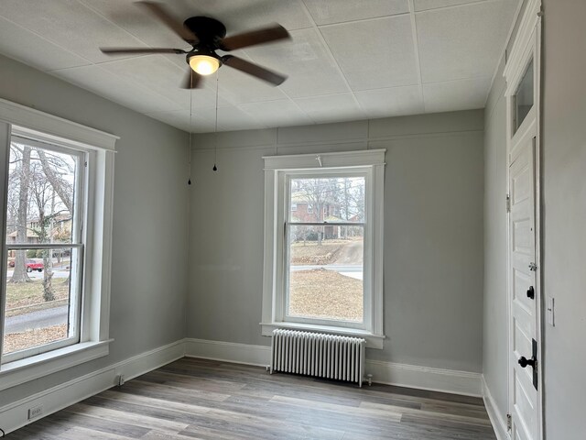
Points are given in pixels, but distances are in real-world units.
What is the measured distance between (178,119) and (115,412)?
290 cm

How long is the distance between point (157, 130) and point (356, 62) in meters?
2.49

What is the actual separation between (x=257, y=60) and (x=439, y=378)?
3.33 m

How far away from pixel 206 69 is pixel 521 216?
78.5 inches

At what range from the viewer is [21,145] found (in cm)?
312

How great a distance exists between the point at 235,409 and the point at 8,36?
3.21 metres

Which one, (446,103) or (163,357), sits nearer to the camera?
(446,103)

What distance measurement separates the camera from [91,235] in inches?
146

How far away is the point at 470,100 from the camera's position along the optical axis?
3.66 m

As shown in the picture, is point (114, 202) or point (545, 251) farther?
point (114, 202)

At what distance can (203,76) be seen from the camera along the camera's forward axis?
3135mm

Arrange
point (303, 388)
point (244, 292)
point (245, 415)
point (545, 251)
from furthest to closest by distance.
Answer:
point (244, 292)
point (303, 388)
point (245, 415)
point (545, 251)

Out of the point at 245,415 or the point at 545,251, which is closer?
the point at 545,251

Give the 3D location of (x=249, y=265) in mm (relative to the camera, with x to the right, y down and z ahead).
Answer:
(-508, 530, 4699)

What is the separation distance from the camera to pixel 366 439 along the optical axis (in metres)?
2.96

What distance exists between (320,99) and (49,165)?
240 cm

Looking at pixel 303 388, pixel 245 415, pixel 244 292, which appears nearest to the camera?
pixel 245 415

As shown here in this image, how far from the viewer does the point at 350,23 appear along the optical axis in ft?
7.74

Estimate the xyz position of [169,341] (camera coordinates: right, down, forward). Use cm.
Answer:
(-142, 140, 465)

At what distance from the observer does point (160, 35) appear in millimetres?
2506

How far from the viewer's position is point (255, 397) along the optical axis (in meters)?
3.70

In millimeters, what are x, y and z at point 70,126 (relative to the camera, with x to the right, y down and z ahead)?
(-1856, -773, 3346)

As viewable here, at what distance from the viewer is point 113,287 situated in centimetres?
385
